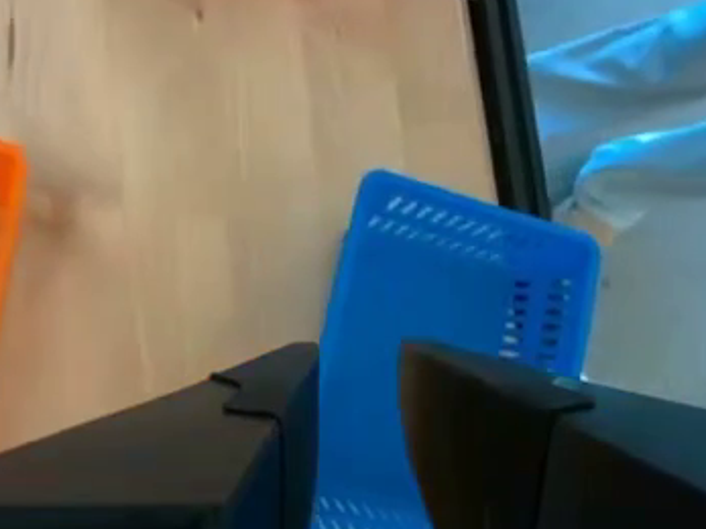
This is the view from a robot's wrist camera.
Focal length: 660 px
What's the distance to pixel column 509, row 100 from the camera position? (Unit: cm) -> About 38.5cm.
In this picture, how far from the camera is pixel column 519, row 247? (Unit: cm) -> About 33.4cm.
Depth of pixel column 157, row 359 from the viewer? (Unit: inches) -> About 11.9in.
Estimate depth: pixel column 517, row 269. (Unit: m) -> About 0.360m.
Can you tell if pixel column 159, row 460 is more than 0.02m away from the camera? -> Yes.
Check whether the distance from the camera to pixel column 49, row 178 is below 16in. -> Yes.
